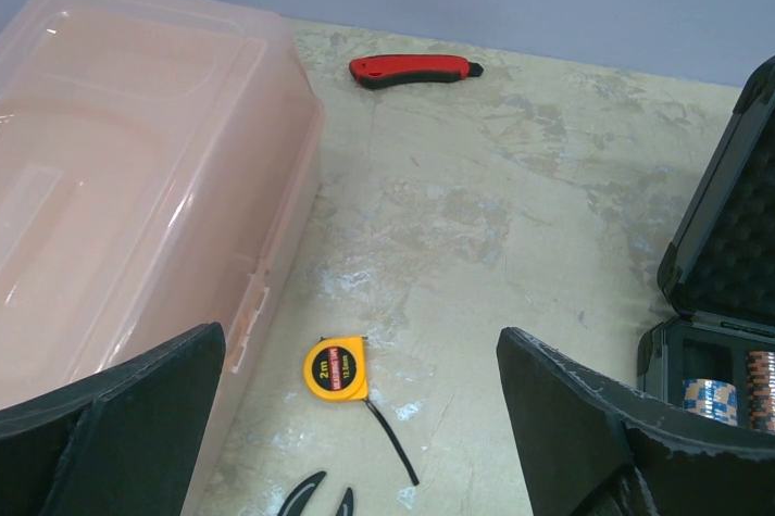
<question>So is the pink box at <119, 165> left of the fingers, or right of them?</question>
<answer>left</answer>
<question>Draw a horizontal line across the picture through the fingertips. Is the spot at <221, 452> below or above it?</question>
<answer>Below</answer>
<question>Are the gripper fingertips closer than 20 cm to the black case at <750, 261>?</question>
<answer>No</answer>
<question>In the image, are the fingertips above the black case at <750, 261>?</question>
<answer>No</answer>
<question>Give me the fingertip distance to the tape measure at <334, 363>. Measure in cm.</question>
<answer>28.2</answer>
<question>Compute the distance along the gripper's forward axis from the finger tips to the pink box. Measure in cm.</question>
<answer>14.3</answer>
